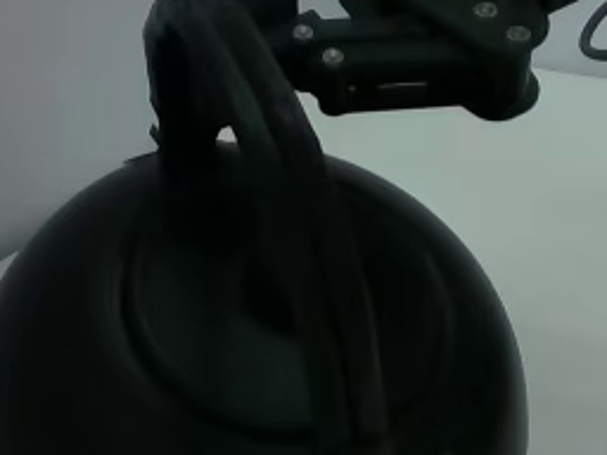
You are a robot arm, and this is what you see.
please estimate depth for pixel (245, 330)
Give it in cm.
30.8
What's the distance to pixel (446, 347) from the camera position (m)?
0.316
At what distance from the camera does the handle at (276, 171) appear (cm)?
27.1
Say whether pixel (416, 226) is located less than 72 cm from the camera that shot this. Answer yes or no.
Yes
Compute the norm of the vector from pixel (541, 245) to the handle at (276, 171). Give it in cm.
39.0
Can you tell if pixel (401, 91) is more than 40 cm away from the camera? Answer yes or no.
No
